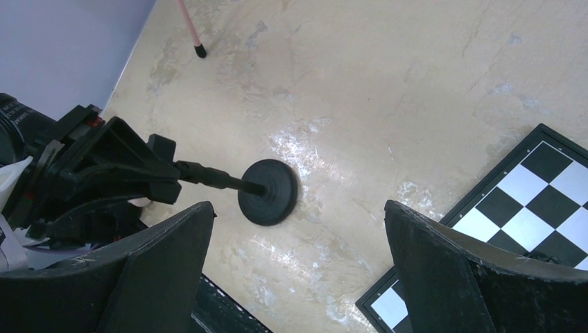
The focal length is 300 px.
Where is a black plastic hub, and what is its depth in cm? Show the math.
Location: (266, 208)
Opposite edges: (260, 225), (276, 160)
Size in the image = sqrt((276 - 260)**2 + (225 - 160)**2) = 67 px
Real size ~ 10.8 cm
Distance = focal length * real size / size in the image = 300 * 10.8 / 67 = 48.4 cm
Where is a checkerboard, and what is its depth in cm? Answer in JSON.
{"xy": [521, 211], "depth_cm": 33.9}
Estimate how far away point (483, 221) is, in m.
0.353
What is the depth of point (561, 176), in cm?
33.0
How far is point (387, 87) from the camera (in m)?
0.455
